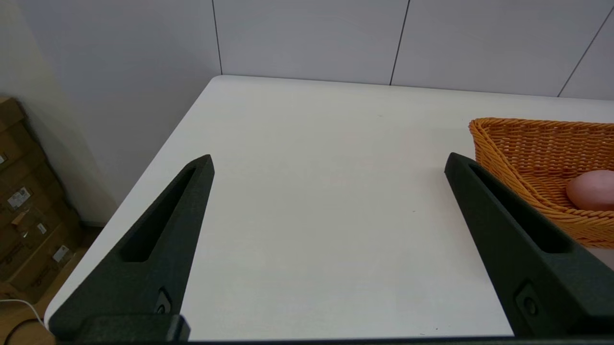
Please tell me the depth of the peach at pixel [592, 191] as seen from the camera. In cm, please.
~40.2 cm
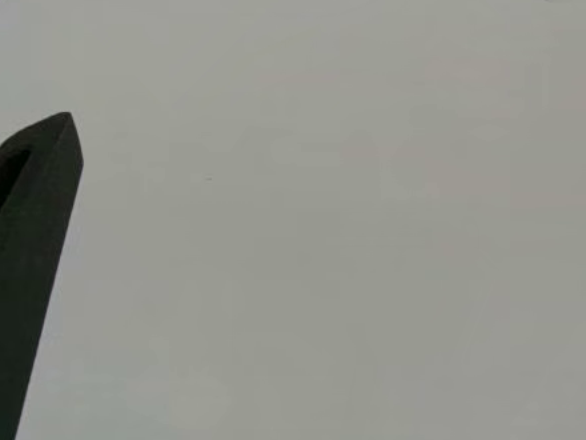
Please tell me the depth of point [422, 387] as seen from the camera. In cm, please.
~35.1 cm
